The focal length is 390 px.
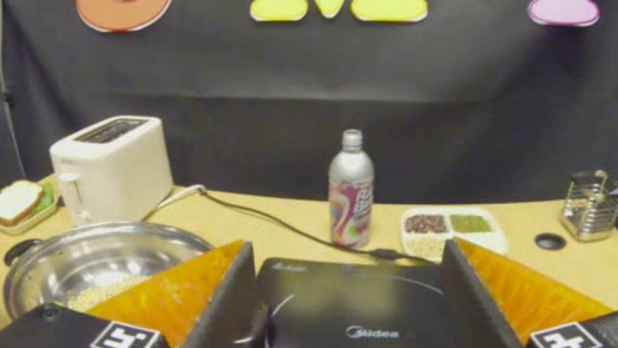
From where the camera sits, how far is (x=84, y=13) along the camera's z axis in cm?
70.6

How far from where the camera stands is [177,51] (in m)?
0.732

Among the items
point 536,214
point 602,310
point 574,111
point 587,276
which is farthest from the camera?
point 574,111

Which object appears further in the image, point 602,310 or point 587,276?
point 587,276

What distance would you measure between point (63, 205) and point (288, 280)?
50.8cm

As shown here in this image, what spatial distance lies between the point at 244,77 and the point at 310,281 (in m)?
0.500

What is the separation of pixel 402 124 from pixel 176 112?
487 millimetres

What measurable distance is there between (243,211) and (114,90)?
1.463 ft

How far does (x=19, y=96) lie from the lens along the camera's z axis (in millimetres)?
739

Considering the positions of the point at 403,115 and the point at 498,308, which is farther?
the point at 403,115

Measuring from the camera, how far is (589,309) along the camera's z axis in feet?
0.266

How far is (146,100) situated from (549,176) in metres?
0.920

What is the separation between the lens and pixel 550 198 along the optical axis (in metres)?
0.751

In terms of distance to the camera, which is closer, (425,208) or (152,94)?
(425,208)

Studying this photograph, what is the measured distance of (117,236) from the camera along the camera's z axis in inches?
18.04

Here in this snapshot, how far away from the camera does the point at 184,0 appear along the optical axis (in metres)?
0.685

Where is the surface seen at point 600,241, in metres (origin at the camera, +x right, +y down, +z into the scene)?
(0.457, 0.153, 0.472)

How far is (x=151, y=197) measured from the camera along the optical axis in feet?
2.157

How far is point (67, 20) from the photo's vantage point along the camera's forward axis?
0.717m

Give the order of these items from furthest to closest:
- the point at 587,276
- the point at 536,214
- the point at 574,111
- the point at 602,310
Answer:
the point at 574,111, the point at 536,214, the point at 587,276, the point at 602,310

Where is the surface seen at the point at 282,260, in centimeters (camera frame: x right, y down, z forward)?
(-3.5, 12.7, 47.9)

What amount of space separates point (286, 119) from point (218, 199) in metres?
0.231

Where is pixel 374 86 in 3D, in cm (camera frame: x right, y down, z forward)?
(13.0, -19.5, 72.7)
